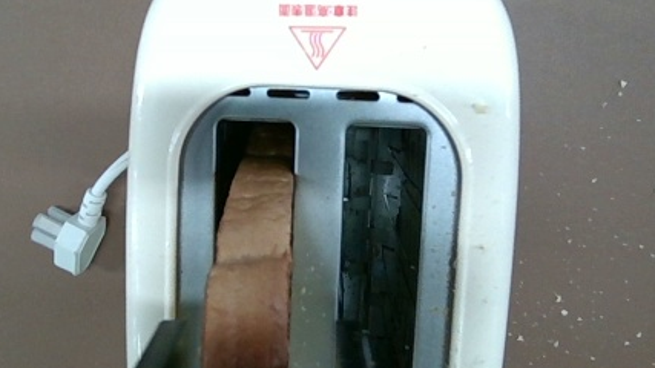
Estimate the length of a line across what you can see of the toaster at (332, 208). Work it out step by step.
Real size ≈ 12.5 cm
Edges: (126, 208), (514, 208)
Apparent size = 514 − 126 = 388 px
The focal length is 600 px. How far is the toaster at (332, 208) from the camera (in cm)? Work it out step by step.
Depth = focal length × real size ÷ apparent size = 600 × 12.5 ÷ 388 = 19.3 cm
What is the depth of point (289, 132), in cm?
19.9
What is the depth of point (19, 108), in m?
0.357
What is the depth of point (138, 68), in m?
0.191
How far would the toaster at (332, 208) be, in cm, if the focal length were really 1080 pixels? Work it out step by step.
Depth = focal length × real size ÷ apparent size = 1080 × 12.5 ÷ 388 = 34.8 cm
